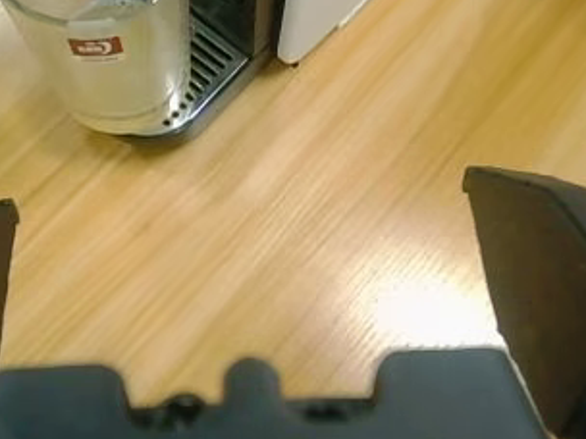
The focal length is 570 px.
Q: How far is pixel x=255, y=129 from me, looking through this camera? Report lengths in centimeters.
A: The depth is 30.5 centimeters.
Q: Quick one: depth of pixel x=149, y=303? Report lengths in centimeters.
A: Somewhere near 26.7 centimeters.
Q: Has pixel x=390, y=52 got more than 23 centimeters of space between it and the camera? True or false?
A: true
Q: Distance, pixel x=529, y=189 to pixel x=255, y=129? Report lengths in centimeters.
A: My estimate is 21.7 centimeters.
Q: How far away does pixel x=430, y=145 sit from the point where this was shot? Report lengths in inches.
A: Depth: 12.5 inches.
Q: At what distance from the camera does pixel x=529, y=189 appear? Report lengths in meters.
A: Somewhere near 0.101 meters.
